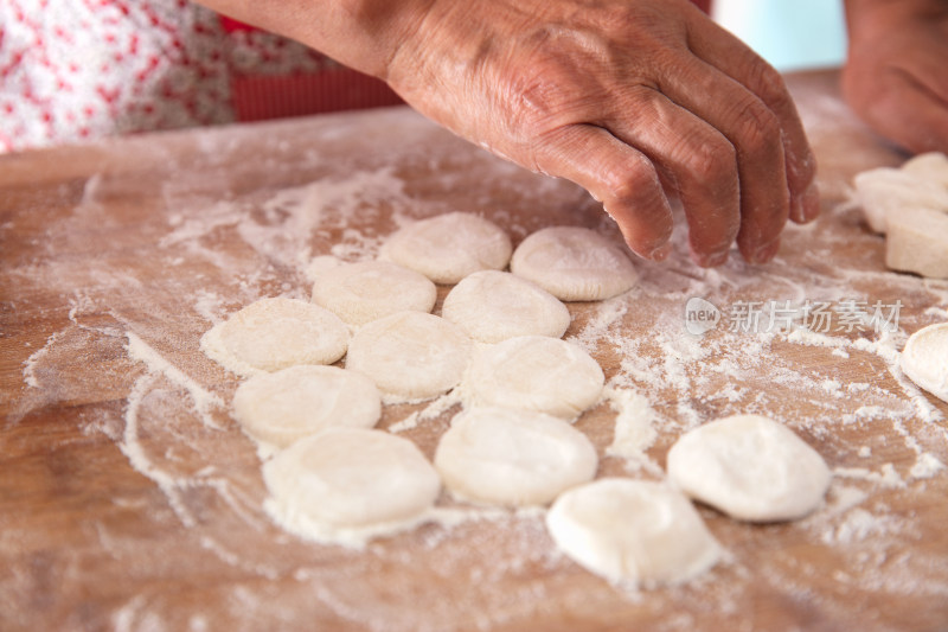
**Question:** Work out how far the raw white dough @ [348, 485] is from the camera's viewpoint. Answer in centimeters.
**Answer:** approx. 40.4 cm

